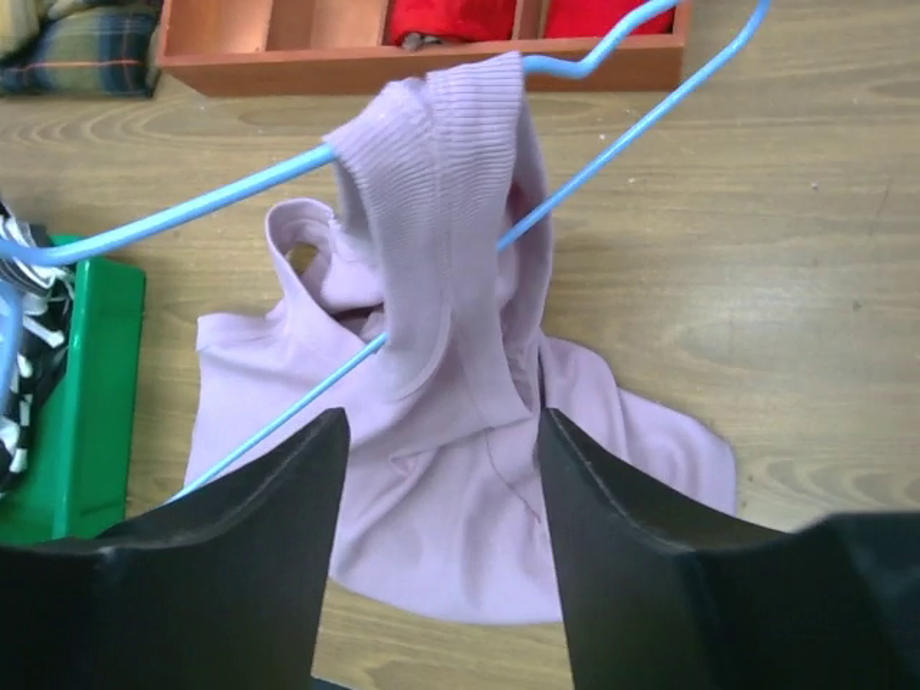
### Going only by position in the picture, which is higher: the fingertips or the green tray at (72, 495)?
The fingertips.

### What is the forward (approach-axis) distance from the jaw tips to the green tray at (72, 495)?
9.2 centimeters.

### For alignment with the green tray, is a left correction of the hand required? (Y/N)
Y.

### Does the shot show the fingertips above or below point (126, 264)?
Below.

